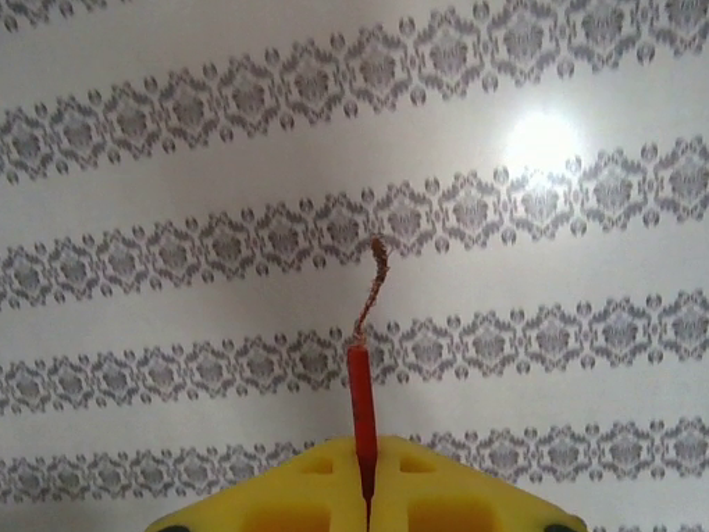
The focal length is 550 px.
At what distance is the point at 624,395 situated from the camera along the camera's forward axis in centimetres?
52.0

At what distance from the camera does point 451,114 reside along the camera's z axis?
46.0 cm

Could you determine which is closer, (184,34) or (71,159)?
(184,34)

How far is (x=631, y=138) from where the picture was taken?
440 mm

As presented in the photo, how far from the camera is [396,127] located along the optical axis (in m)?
0.47

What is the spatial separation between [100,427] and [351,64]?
0.51 m

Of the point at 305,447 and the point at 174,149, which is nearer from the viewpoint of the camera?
the point at 174,149

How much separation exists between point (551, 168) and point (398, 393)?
0.27 m

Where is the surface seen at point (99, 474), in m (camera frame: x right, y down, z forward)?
(-0.316, 0.259, 0.678)

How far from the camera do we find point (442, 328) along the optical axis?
53.0cm

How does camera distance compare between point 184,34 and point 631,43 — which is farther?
point 184,34

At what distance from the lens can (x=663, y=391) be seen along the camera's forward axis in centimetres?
51.1

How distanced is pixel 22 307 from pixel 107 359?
110 millimetres

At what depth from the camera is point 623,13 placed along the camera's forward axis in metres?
0.41

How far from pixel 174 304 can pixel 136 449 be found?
207 millimetres

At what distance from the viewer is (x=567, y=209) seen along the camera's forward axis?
1.539ft

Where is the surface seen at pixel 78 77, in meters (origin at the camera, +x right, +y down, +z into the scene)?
(-0.257, -0.176, 0.506)

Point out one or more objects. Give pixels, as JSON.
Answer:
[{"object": "red cable", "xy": [359, 388]}]
